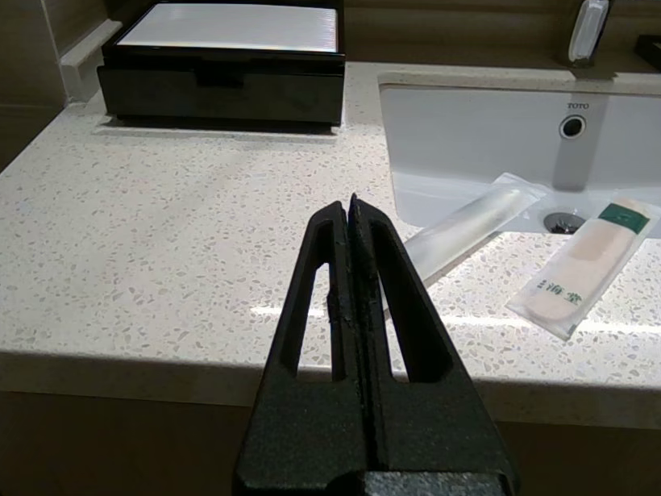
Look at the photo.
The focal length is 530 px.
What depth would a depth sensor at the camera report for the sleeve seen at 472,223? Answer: The sleeve seen at 472,223 sits about 36.8 cm away.
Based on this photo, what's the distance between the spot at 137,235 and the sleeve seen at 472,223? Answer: approx 23.0 cm
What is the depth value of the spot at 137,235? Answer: Maybe 35.3 cm.
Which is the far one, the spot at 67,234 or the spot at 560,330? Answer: The spot at 67,234 sits farther back.
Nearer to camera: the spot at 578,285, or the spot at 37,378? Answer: Going with the spot at 37,378.
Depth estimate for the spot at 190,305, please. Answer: Roughly 30.5 cm.
